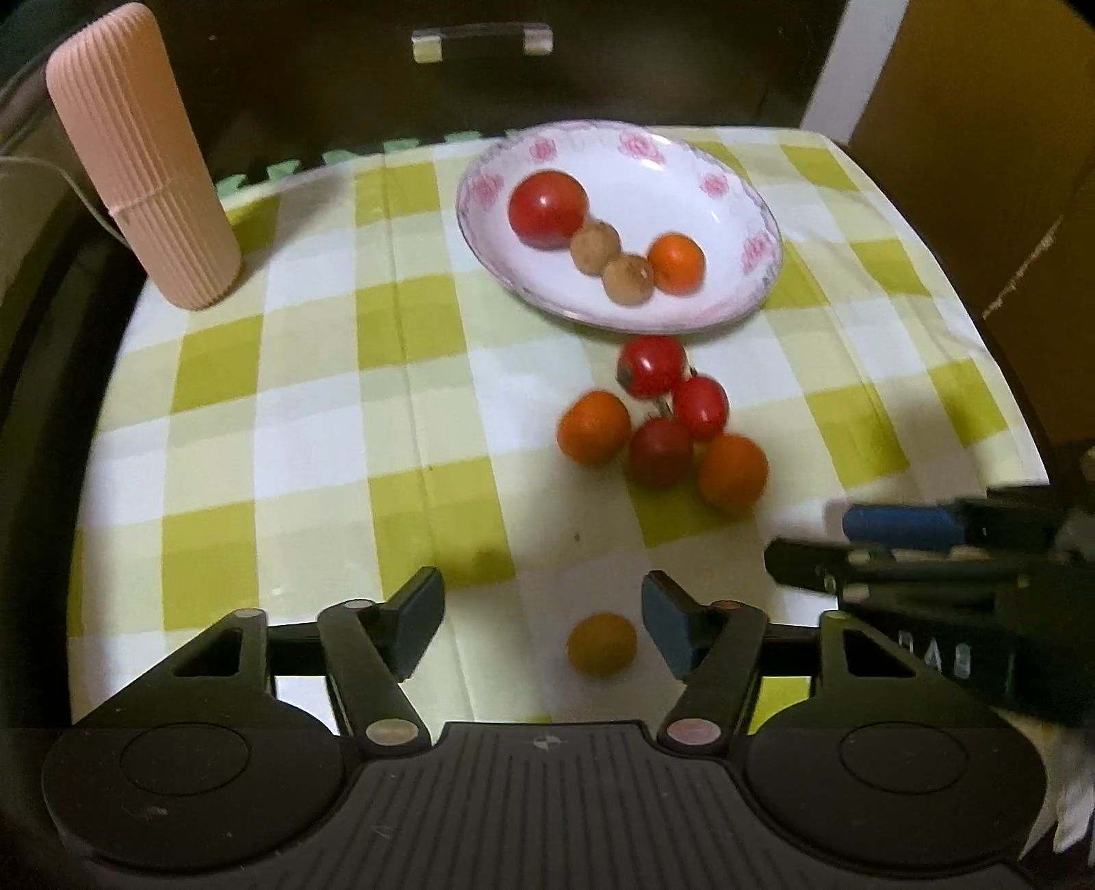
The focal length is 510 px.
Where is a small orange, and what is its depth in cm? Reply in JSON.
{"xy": [595, 428], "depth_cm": 20.7}
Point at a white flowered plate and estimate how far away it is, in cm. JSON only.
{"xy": [648, 183], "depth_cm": 29.3}
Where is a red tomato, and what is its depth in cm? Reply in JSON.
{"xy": [549, 205], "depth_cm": 23.8}
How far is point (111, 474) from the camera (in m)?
0.20
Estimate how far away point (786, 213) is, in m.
0.30
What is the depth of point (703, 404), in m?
0.22
